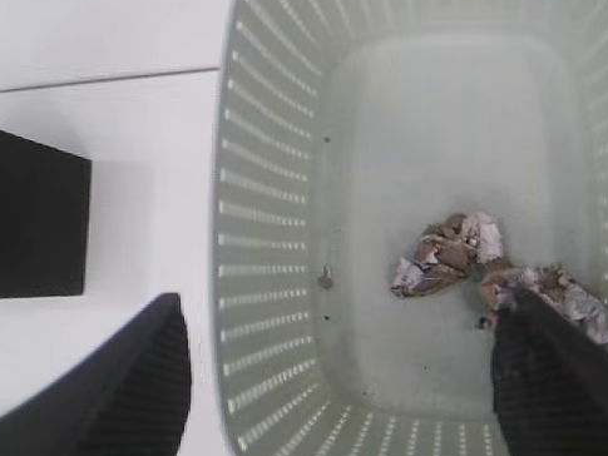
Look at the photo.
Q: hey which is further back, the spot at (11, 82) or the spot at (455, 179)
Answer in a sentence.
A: When the spot at (11, 82) and the spot at (455, 179) are compared by camera distance, the farther is the spot at (11, 82).
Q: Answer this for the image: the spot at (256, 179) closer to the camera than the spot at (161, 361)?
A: No.
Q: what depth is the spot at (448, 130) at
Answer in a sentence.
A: The camera is separated from the spot at (448, 130) by 290 mm.
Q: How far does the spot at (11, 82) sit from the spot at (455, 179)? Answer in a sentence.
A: From the spot at (455, 179) to the spot at (11, 82) it is 255 mm.
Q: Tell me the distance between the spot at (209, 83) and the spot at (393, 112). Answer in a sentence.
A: As the crow flies, the spot at (209, 83) to the spot at (393, 112) is 99 mm.
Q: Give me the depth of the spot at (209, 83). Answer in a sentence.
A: From where the picture was taken, the spot at (209, 83) is about 324 mm away.
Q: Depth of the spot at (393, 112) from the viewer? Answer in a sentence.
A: The z-distance from the camera to the spot at (393, 112) is 298 mm.
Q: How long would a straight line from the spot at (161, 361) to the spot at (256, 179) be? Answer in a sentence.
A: The distance of the spot at (161, 361) from the spot at (256, 179) is about 152 mm.
